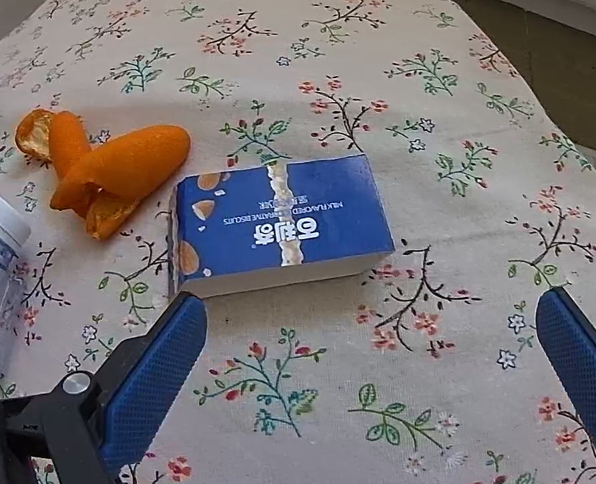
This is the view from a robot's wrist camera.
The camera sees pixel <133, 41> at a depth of 270 mm.
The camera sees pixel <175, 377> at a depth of 99 mm.
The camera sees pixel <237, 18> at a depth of 274 mm.
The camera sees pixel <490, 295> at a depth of 177 mm.
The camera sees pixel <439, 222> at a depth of 197 mm.
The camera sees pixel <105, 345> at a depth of 179 mm.
